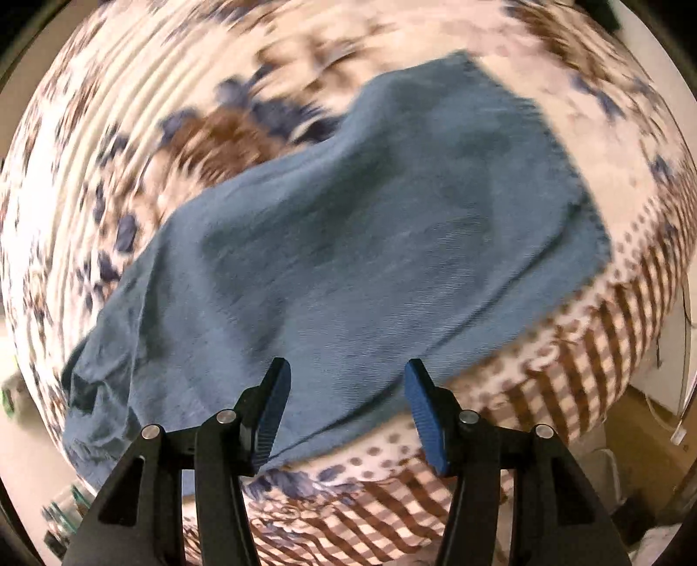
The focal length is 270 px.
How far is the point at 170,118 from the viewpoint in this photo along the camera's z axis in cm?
22.2

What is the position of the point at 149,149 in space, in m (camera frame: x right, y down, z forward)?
(-0.241, -0.179, 0.227)

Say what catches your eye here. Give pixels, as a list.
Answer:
- flowered blanket (580, 79)

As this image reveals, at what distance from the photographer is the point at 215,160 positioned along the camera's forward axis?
21.8 cm

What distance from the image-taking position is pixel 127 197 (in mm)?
232

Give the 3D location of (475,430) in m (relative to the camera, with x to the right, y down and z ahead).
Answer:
(0.039, 0.040, 0.065)

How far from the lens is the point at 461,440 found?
0.211 feet

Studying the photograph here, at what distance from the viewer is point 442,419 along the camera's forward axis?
0.244 feet

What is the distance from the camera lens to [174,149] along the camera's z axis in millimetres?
223

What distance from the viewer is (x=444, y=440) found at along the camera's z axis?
0.214 feet

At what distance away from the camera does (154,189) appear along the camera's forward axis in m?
0.23
